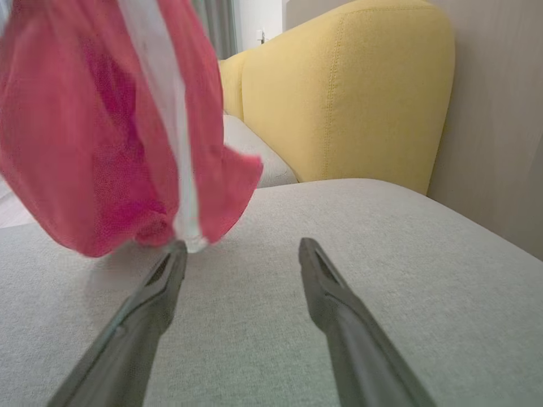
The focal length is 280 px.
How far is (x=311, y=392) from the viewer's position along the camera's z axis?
17.9 centimetres

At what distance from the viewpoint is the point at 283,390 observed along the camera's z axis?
179mm

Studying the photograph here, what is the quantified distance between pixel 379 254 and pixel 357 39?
45.6 centimetres

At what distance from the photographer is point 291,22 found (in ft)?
5.34

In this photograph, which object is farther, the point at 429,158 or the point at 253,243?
the point at 429,158

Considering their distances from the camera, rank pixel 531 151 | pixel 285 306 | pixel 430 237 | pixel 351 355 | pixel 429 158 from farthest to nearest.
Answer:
pixel 429 158 → pixel 531 151 → pixel 430 237 → pixel 285 306 → pixel 351 355

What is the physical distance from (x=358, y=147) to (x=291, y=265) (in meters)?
0.44

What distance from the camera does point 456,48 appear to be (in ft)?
2.17

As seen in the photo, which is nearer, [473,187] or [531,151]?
[531,151]

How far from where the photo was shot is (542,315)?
0.24 metres

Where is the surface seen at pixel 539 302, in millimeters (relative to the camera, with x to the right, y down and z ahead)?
(238, 88, 258)

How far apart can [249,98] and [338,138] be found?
885 mm

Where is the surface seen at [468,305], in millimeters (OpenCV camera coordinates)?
(169, 88, 249)

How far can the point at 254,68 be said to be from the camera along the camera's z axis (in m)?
1.24

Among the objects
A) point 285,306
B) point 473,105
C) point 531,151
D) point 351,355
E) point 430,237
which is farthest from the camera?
point 473,105

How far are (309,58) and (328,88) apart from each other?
0.10 m

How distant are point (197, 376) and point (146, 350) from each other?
149 millimetres

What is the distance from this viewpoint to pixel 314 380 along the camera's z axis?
0.611 ft

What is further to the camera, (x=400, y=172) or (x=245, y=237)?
(x=400, y=172)

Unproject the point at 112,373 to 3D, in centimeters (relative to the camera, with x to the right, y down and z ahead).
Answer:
(-3.4, 3.7, 5.4)

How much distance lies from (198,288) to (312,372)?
0.404 ft

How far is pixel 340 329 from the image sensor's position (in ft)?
0.23

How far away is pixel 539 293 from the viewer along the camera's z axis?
26.9 centimetres
